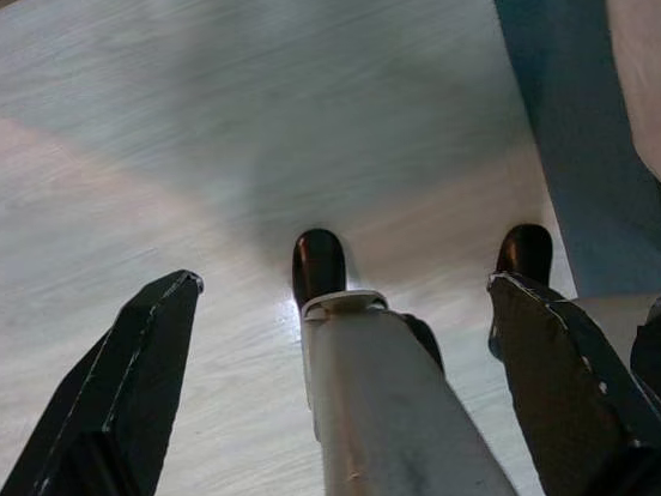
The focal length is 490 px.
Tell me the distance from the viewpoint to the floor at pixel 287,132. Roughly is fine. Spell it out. five hundred ninety-seven millimetres
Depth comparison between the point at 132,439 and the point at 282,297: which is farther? the point at 282,297
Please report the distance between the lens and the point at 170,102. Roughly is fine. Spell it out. five hundred ninety-three millimetres
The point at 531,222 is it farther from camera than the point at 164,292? yes
